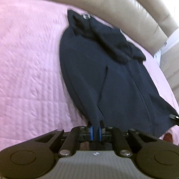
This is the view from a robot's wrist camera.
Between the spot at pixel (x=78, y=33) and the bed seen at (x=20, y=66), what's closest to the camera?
The bed seen at (x=20, y=66)

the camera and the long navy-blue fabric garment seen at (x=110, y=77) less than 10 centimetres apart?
Nope

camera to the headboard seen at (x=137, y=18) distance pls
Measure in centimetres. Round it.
~68 centimetres

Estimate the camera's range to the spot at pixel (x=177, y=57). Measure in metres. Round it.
~1.27 metres

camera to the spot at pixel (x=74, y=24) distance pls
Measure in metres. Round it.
~0.36 metres

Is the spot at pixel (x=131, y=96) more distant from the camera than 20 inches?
Nope

